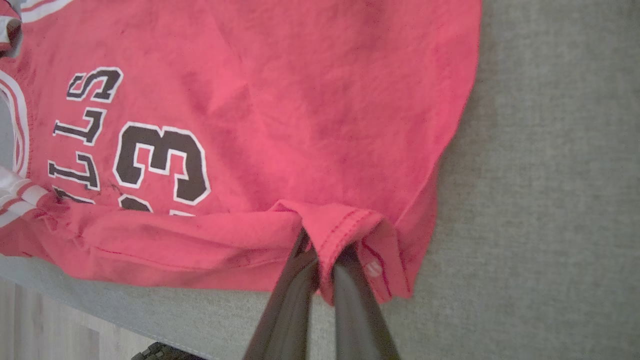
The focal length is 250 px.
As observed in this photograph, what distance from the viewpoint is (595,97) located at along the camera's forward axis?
0.275 ft

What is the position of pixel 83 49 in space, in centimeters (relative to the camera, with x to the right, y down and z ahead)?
(-21.2, -13.6, 20.8)

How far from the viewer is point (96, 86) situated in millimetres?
201

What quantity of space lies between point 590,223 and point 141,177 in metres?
0.25

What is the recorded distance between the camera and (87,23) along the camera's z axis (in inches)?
8.14

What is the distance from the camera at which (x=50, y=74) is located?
0.22 m

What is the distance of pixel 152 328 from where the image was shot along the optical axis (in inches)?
7.30

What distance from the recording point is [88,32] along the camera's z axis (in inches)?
8.10

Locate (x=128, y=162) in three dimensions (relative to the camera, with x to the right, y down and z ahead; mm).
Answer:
(-145, -29, 183)

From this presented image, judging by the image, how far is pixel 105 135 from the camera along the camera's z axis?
7.57 inches

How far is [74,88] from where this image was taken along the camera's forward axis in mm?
208

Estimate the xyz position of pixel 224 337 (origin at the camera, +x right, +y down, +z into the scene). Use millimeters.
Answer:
(-62, 88, 158)

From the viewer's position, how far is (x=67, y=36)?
0.22 metres
